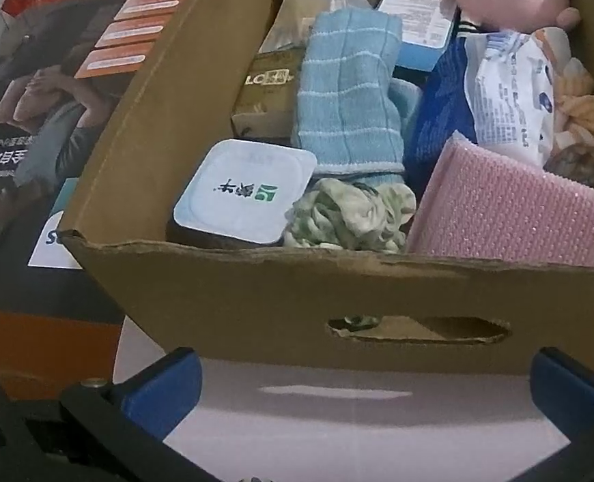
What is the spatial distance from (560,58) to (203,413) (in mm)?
322

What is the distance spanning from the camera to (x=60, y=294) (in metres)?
0.366

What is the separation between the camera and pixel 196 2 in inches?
10.96

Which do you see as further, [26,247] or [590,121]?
[26,247]

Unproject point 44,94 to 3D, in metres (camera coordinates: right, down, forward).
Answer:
(-0.304, -0.170, 0.536)

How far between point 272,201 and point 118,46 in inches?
17.27

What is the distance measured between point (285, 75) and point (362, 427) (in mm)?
239

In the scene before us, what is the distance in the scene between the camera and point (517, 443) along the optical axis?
224 mm

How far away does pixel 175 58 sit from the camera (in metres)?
0.263

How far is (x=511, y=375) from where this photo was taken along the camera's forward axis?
23.9 cm

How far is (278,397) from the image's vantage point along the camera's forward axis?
0.257m

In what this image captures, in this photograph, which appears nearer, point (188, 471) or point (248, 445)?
point (188, 471)

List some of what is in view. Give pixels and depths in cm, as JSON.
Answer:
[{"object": "white-lidded cup", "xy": [244, 192], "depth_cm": 25.3}, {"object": "large printed carton", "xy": [13, 150], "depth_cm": 48.5}, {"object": "open cardboard box", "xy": [416, 307], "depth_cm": 18.4}, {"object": "floral scrunchie", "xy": [351, 216], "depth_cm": 21.8}, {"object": "blue striped towel", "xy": [351, 88], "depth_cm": 30.9}, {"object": "wipes packet", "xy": [511, 96], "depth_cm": 26.9}]

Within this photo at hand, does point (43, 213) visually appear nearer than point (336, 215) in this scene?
No

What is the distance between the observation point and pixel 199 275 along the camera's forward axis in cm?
19.1

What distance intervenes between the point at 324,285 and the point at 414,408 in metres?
0.106

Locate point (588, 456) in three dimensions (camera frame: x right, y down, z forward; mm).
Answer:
(43, 34, 63)

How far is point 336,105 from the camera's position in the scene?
310 mm
